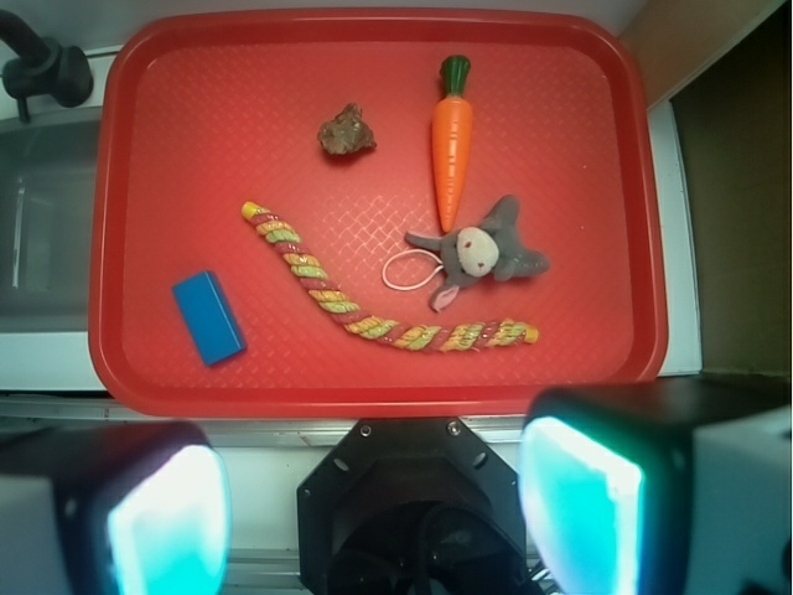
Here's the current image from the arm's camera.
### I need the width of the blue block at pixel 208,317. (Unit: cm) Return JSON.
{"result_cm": 3.2}

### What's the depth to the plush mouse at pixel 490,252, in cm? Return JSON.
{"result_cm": 25.8}

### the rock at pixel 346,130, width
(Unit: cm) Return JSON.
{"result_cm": 3.5}

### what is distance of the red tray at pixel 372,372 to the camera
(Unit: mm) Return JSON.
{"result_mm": 288}

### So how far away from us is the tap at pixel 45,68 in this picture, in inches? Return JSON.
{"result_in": 10.8}

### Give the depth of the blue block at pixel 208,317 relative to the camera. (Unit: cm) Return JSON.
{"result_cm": 28.1}

